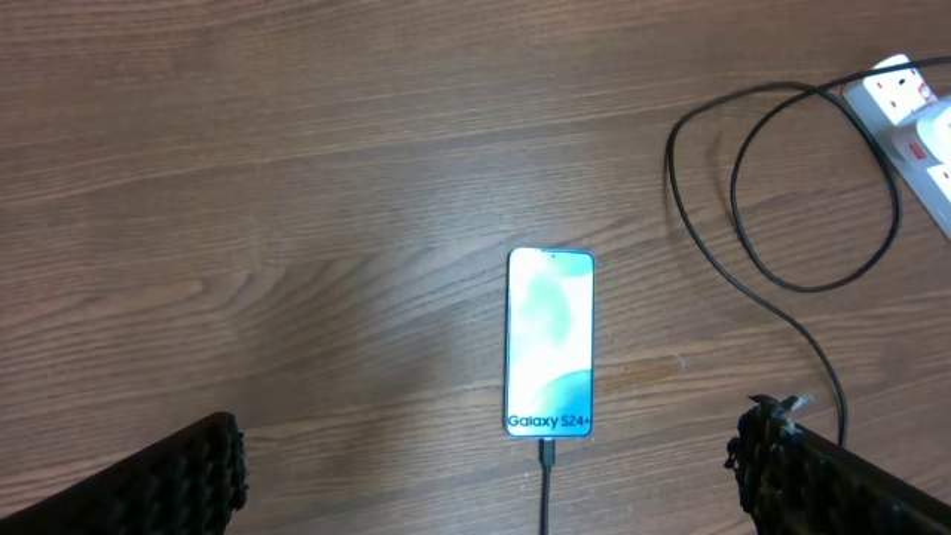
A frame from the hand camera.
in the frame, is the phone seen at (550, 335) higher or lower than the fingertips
Higher.

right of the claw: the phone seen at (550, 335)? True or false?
True.

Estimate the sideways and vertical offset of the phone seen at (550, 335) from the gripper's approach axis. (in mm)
63 mm right, 160 mm down.

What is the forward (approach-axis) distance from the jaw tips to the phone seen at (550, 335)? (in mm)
275 mm.

